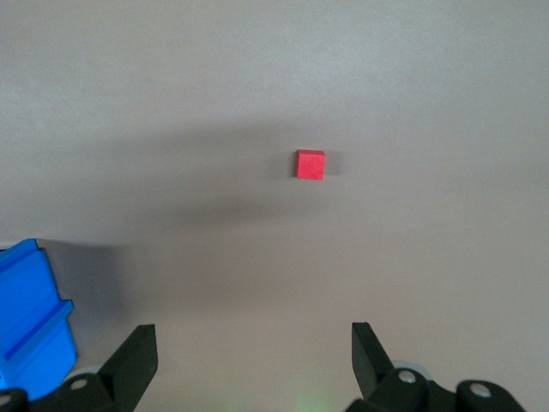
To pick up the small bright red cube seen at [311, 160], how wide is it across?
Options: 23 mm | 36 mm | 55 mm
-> 36 mm
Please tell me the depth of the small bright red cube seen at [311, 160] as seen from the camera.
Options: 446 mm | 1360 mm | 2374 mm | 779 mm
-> 446 mm
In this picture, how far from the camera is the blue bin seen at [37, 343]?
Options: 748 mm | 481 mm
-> 481 mm
